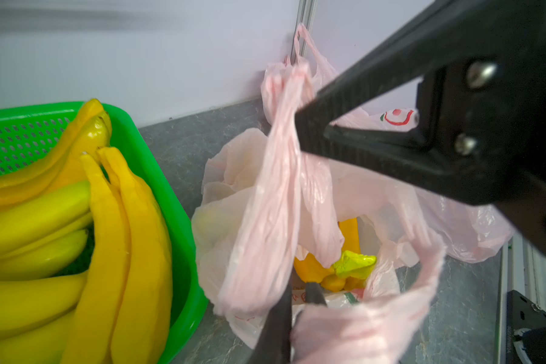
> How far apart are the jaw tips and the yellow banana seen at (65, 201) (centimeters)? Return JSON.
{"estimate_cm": 26.2}
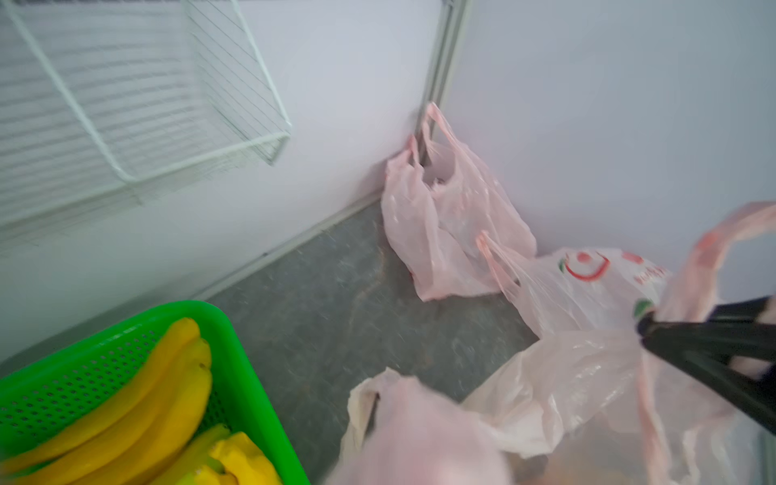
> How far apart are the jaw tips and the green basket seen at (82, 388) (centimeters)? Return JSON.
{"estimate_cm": 40.2}
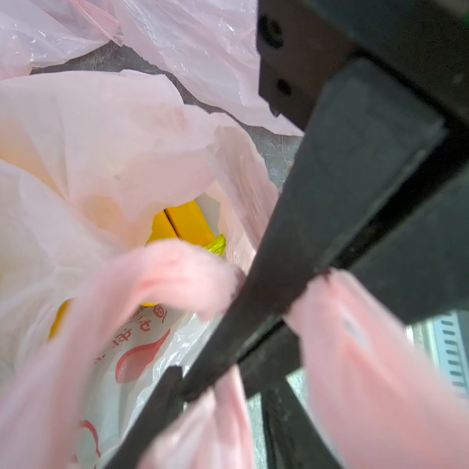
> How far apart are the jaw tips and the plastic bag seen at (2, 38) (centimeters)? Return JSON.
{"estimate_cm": 36.5}
